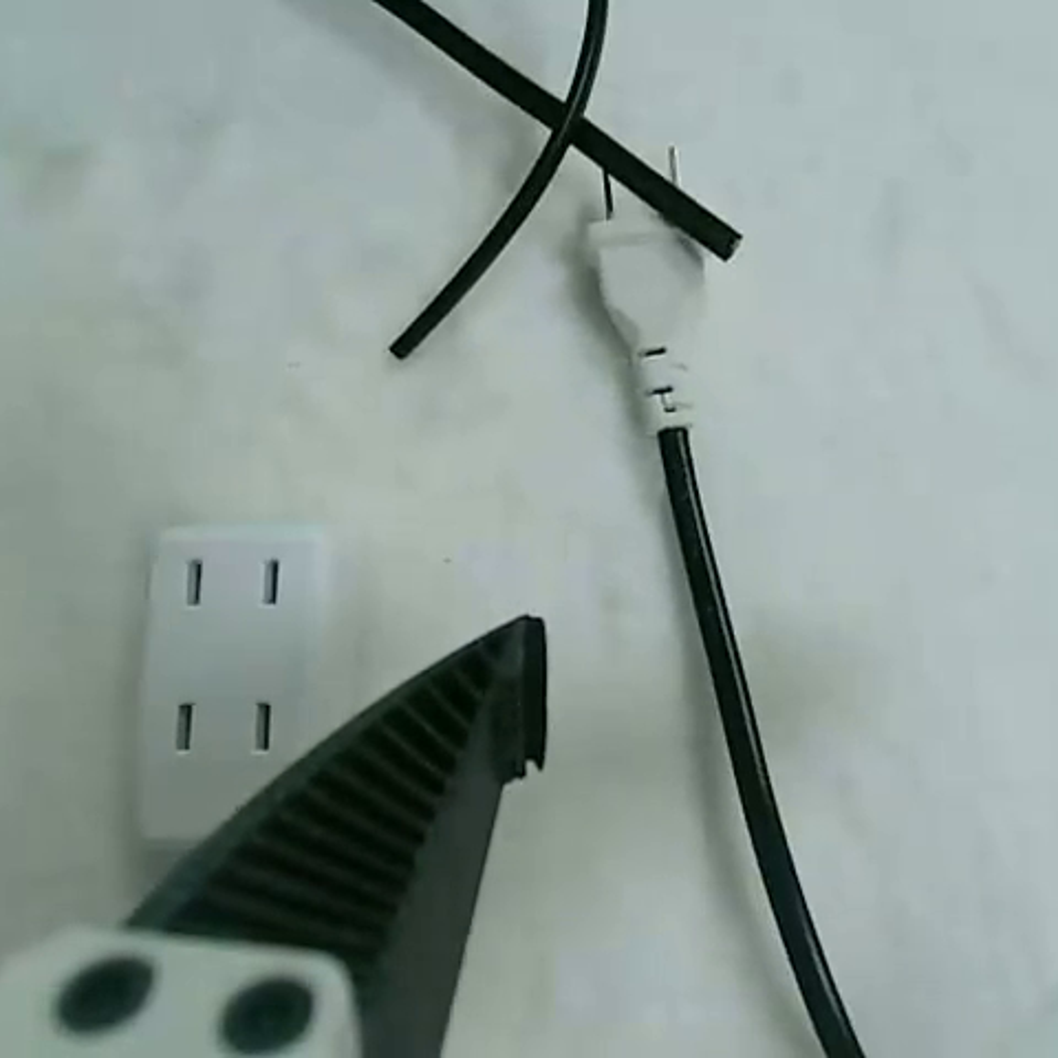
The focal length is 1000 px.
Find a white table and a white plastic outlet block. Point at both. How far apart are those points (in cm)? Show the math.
White table: at (1032, 331), depth ≈ 18.2 cm
White plastic outlet block: at (234, 673), depth ≈ 15.0 cm
Offset in the image plane ≈ 14.6 cm
Depth offset = 18.2 - 15.0 = 3.2 cm
Distance = sqrt(offset in the image plane^2 + depth offset^2) = sqrt(14.6^2 + 3.2^2) = 14.9 cm
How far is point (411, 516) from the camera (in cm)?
17.8
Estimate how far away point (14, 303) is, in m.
0.19
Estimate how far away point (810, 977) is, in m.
0.15
